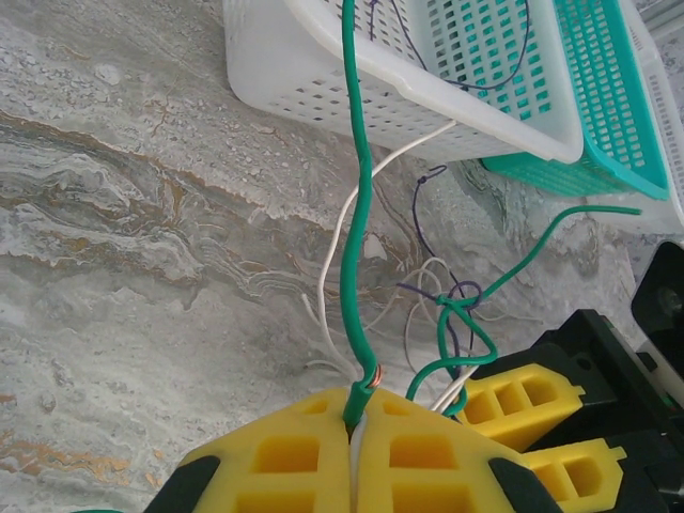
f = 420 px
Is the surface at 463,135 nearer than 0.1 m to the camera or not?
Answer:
No
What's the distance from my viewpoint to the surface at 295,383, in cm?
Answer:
22.4 cm
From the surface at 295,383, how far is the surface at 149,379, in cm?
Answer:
7.5 cm
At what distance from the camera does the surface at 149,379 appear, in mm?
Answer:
178 mm
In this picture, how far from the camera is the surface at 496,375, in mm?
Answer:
155 mm
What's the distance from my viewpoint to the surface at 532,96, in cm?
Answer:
31.8 cm
